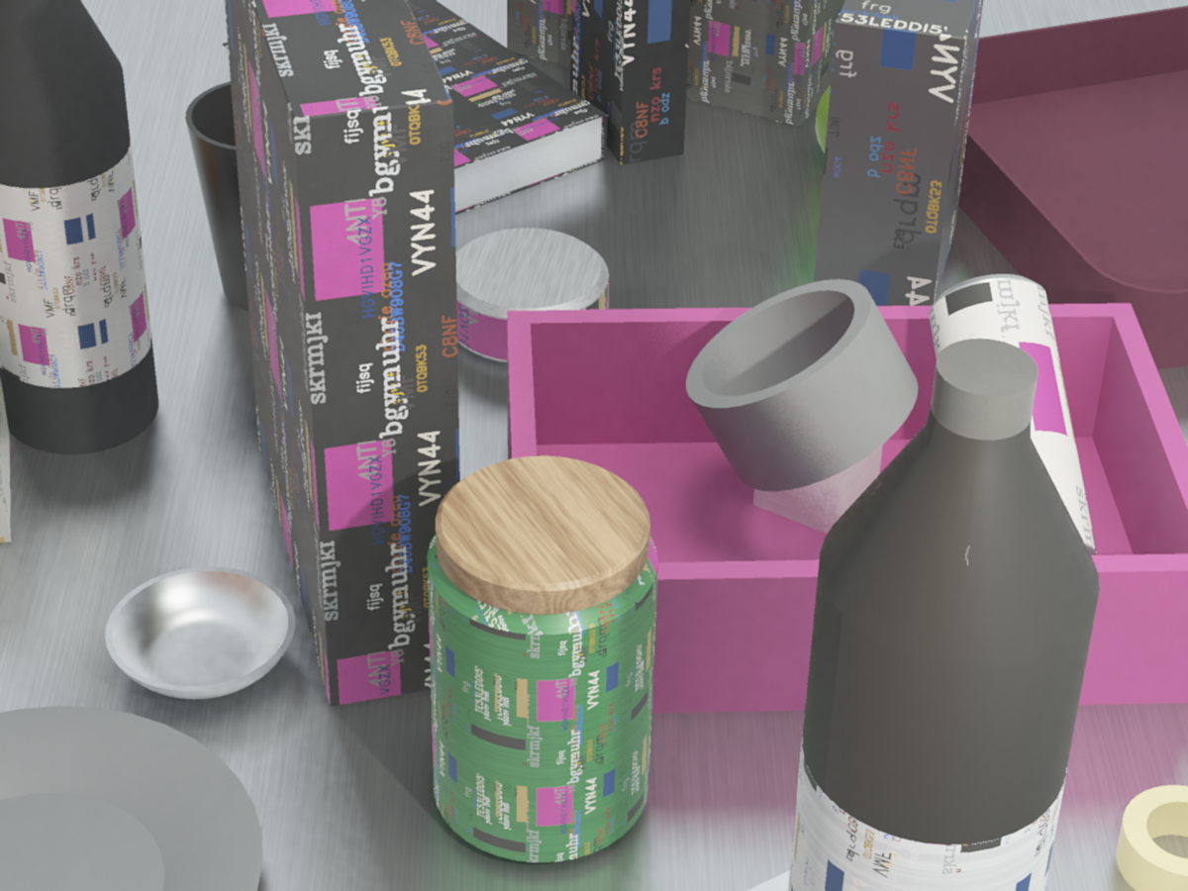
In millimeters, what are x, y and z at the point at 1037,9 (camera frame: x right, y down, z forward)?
(287, -282, 1599)

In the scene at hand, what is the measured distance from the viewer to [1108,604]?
1037 mm

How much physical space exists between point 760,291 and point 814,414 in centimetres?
27.0

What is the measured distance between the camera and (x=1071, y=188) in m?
1.413

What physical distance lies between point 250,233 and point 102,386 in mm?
137

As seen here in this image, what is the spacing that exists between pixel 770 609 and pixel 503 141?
1.477ft

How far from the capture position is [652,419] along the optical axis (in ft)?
3.947

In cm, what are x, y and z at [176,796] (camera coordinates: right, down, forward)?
(-16.9, 14.2, 100.2)

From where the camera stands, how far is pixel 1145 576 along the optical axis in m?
1.029

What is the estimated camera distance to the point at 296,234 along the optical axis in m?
0.930

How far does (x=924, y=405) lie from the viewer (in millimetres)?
1206

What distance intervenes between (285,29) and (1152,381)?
1.448 ft

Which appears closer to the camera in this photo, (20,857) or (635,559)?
(635,559)

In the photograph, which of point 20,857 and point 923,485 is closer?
point 923,485

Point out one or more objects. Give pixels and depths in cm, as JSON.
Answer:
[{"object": "can", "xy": [523, 282], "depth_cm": 126.6}, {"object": "bottle", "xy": [946, 653], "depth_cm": 74.3}]

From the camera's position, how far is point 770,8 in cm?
143.4

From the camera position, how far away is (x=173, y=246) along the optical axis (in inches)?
53.27

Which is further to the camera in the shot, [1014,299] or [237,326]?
[237,326]
